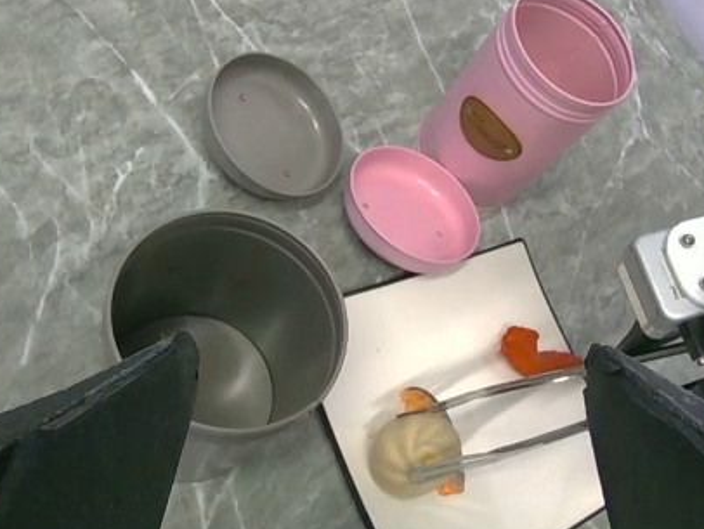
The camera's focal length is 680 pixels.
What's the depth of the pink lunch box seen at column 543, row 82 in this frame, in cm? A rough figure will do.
Estimated at 45cm.
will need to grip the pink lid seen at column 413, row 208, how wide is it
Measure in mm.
Approximately 113mm.
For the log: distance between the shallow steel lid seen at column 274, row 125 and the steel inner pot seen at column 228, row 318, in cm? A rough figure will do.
~17cm
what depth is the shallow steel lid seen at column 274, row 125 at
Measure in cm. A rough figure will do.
52cm.
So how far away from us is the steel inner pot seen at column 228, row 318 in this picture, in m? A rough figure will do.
The depth is 0.43m.
